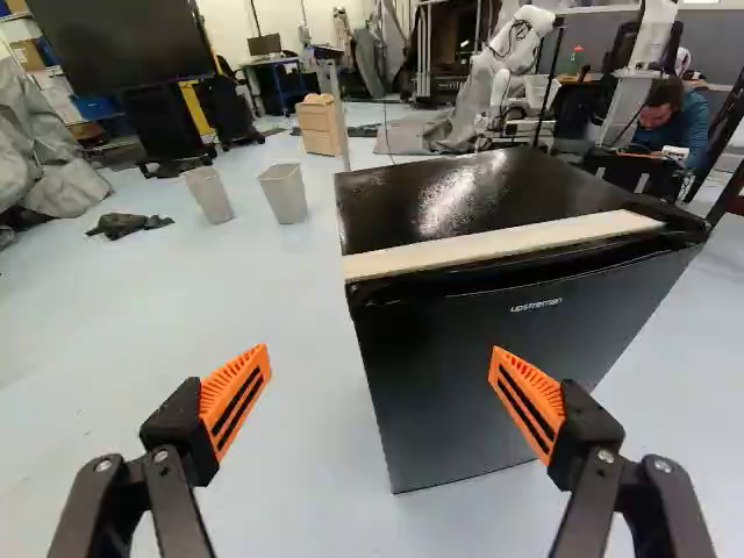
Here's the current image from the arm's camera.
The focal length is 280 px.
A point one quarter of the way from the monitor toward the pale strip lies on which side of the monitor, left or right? right
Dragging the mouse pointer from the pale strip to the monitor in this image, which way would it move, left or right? left
